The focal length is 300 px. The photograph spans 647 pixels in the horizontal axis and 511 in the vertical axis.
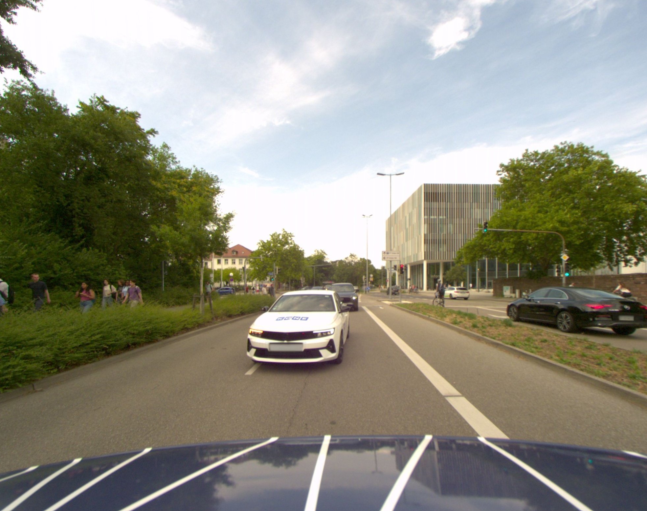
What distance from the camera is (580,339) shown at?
826 centimetres

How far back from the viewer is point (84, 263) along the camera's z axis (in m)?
13.8

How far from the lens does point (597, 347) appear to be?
7272 mm

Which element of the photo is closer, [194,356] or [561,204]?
[194,356]

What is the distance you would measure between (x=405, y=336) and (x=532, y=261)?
31419 mm

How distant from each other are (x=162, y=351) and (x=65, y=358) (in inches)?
103

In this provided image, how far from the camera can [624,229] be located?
27.3 meters

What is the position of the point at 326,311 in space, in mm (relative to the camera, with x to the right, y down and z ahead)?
(91, 1396, 7197)

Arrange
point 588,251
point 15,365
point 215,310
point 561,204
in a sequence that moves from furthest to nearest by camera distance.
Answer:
1. point 588,251
2. point 561,204
3. point 215,310
4. point 15,365

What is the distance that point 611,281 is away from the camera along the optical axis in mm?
23367

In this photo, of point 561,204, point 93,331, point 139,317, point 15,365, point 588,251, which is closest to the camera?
point 15,365

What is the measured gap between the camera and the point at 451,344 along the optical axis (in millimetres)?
7581

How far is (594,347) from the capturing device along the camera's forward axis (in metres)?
6.63

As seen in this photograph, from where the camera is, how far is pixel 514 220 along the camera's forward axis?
28442 millimetres

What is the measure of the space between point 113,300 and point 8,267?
135 inches

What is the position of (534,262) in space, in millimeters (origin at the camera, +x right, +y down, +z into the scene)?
(23629, 840, 33029)

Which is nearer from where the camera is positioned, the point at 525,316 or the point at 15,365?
the point at 15,365

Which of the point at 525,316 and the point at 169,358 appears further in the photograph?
the point at 525,316

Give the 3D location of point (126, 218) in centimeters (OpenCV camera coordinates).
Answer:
(-1102, -199, 1728)

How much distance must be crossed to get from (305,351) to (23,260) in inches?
511

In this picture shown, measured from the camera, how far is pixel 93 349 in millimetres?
5799

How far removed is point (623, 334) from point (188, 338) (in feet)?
41.7

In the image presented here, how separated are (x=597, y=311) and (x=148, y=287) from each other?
2206 centimetres
